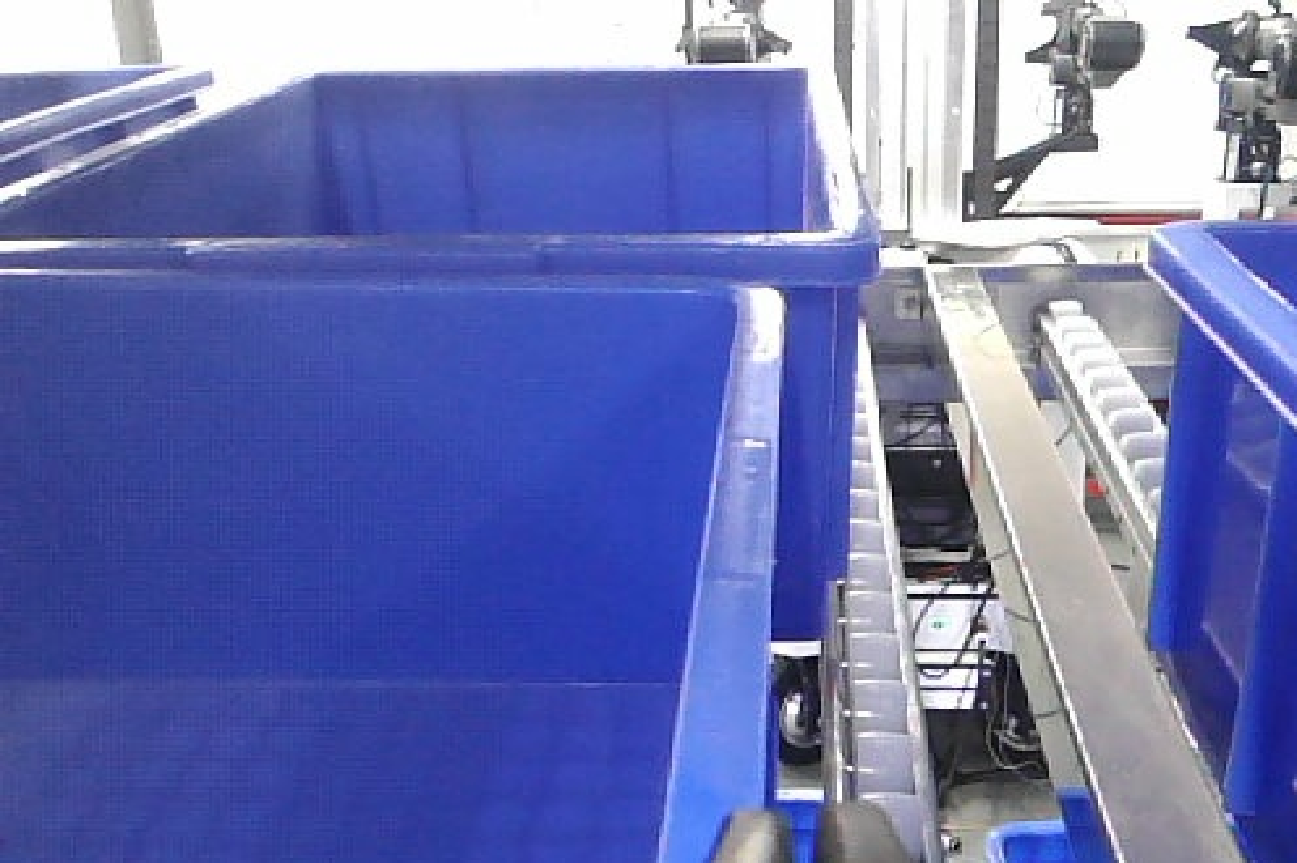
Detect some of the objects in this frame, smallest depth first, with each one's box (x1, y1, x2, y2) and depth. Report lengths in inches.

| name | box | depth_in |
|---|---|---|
| blue plastic bin | [0, 65, 212, 186] | 27.7 |
| metal roller conveyor | [1038, 301, 1166, 620] | 30.4 |
| blue plastic bin | [0, 65, 879, 638] | 34.7 |

